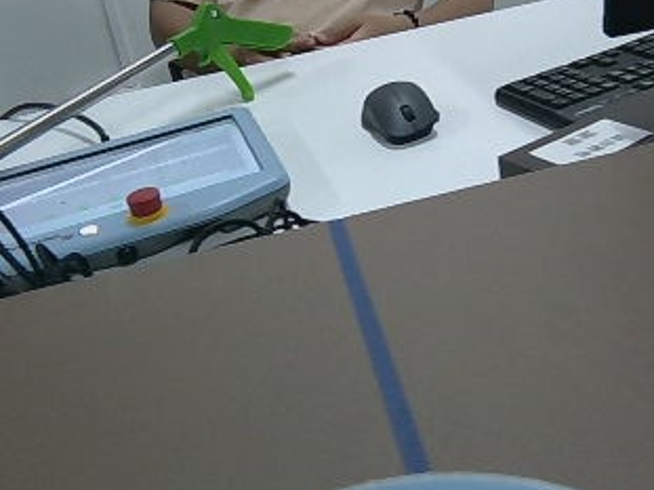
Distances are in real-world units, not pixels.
As the crow flies, pixel 186,301 to pixel 381,68 is 65.5 centimetres.
Between pixel 333,93 and pixel 261,209, the distance is 30.4 centimetres.
The vector from pixel 436,305 to pixel 562,360 has a length of 8.2 centimetres.
The picture puts pixel 333,93 at a depth of 110.2 centimetres.
The depth of pixel 186,301 is 55.4 centimetres.
